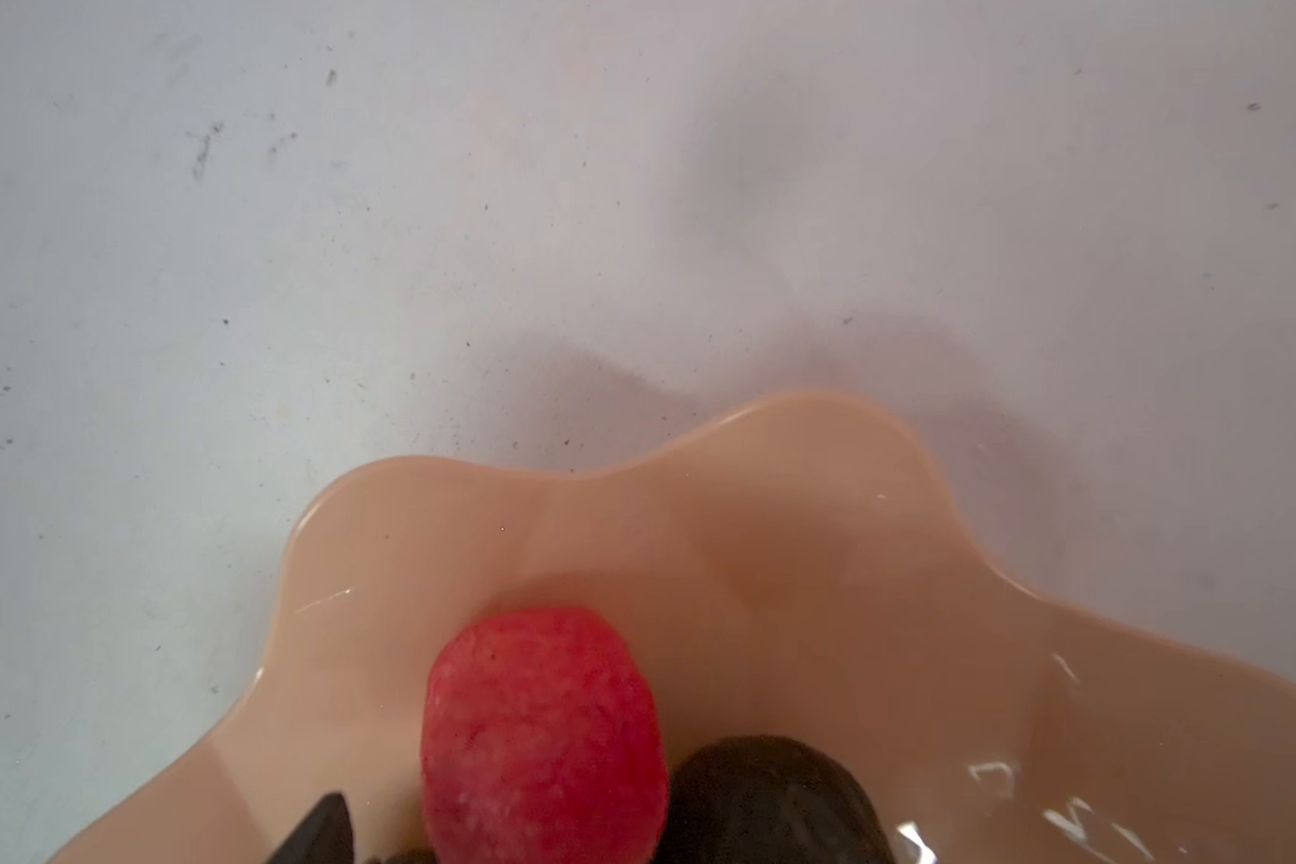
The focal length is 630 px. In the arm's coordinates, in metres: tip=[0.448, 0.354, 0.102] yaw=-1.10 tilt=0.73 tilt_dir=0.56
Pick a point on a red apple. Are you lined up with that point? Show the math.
Red apple: at (540, 777)
Going straight down, the gripper lands at: (558, 801)
Offset right in the picture ≈ -0.003 m
Offset up in the picture ≈ 0.004 m
Picture right, in the arm's axes = (cos(yaw), sin(yaw)) = (cos(-1.10), sin(-1.10)) = (0.454, -0.891)
Picture up, in the arm's axes = (-sin(yaw), cos(yaw)) = (0.891, 0.454)
Move = offset right × picture right + offset up × picture up = -0.003 × (0.454, -0.891) + 0.004 × (0.891, 0.454) = (0.002, 0.004) m
Target = tip + move = (0.448, 0.354) + (0.002, 0.004) = (0.450, 0.358) m
Distance to move = √(0.002² + 0.004²) = 0.004 m
Lined up (within 0.02 m)? 0.004 < 0.02, so yes
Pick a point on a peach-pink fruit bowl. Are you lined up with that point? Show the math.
Peach-pink fruit bowl: at (857, 545)
Going straight down, the gripper lands at: (558, 801)
Offset right in the picture ≈ 0.064 m
Offset up in the picture ≈ 0.044 m
Picture right, in the arm's axes = (cos(yaw), sin(yaw)) = (cos(-1.10), sin(-1.10)) = (0.454, -0.891)
Picture up, in the arm's axes = (-sin(yaw), cos(yaw)) = (0.891, 0.454)
Move = offset right × picture right + offset up × picture up = 0.064 × (0.454, -0.891) + 0.044 × (0.891, 0.454) = (0.068, -0.037) m
Target = tip + move = (0.448, 0.354) + (0.068, -0.037) = (0.516, 0.317) m
Distance to move = √(0.068² + (-0.037)²) = 0.077 m
Lined up (within 0.02 m)? 0.077 ≥ 0.02, so no
